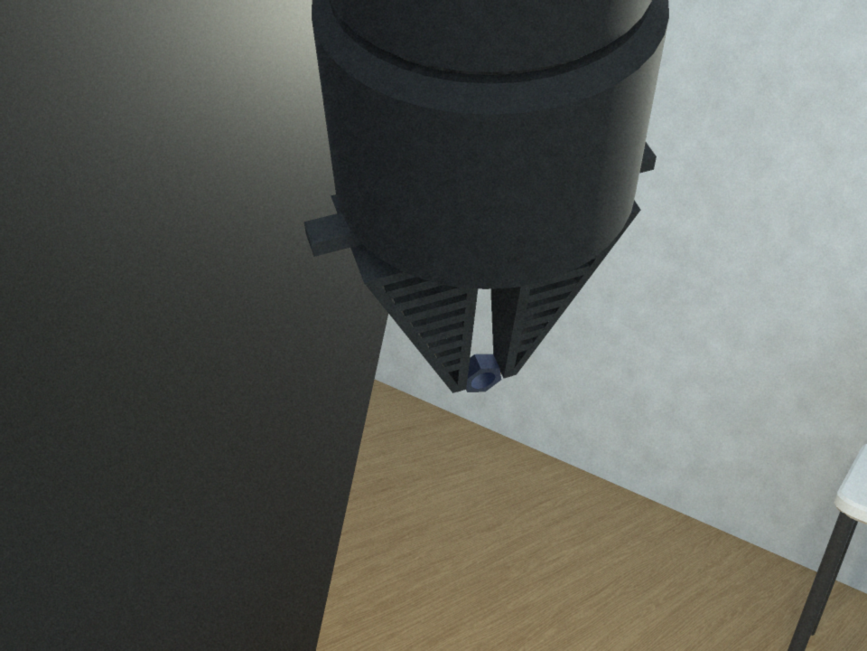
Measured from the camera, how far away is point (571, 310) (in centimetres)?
272.1

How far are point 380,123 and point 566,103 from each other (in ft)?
0.132

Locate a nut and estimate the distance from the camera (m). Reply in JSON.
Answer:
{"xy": [482, 372], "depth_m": 0.334}

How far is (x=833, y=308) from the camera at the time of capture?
237.3 centimetres

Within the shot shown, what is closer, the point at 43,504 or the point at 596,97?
the point at 596,97

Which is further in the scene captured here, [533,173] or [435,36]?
[533,173]

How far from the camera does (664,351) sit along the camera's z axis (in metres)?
2.602

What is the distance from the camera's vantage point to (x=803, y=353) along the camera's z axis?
2423 mm

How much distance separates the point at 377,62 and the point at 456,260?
0.172 feet

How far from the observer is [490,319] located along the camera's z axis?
2854 millimetres

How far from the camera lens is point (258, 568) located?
0.639 m

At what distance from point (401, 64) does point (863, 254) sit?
2.356 metres

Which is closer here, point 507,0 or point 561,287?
point 507,0

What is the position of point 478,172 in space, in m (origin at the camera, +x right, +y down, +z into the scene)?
(0.010, -0.033, 0.212)

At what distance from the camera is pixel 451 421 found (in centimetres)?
289.7

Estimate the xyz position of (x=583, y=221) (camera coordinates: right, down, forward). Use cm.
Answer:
(3.6, -2.5, 23.3)

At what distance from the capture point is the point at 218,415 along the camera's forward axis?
562mm

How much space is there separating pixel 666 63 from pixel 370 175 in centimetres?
242.8
